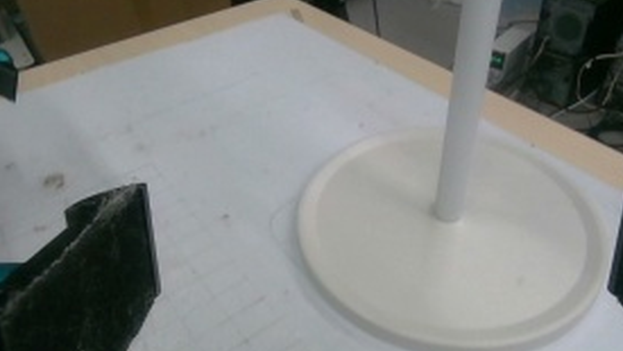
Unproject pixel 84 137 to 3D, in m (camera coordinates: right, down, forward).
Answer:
(-0.206, -0.035, 0.457)

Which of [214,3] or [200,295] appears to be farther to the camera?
[214,3]

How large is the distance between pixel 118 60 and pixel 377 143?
0.37 meters

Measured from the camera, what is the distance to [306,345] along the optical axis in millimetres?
280

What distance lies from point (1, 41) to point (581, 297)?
2.22 metres

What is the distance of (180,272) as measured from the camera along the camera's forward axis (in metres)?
0.33

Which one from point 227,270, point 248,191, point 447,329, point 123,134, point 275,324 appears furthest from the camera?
point 123,134

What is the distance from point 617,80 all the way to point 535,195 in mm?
1418

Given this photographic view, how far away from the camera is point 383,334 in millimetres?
275

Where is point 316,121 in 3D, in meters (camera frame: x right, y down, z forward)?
(0.005, -0.050, 0.455)

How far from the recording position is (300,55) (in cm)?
56.0

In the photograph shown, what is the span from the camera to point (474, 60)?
0.26m

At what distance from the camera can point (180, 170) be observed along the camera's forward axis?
0.41 metres

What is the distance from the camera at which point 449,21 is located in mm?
2157

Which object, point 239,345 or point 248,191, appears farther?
point 248,191

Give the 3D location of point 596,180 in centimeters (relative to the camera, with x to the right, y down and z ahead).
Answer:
(22.2, 0.3, 37.2)

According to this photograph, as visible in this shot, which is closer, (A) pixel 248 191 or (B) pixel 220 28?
(A) pixel 248 191

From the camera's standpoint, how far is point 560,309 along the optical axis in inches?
10.69

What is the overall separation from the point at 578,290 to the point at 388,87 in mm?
278

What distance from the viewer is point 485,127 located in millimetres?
432

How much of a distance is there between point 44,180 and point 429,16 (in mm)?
2077

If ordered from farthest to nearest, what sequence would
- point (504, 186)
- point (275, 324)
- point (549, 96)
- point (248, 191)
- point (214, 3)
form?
point (214, 3) > point (549, 96) > point (248, 191) > point (504, 186) > point (275, 324)

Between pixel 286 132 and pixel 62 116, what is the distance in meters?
0.23
